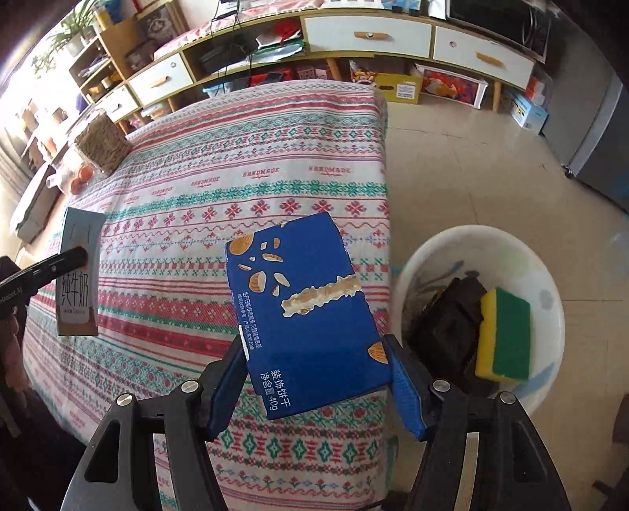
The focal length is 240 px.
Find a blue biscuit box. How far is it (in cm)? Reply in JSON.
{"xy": [306, 327], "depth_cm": 10.1}
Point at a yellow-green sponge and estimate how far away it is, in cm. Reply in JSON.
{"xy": [503, 359], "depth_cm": 15.7}
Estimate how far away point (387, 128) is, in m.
0.682
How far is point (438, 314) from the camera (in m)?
0.208
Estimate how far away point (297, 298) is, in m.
0.106
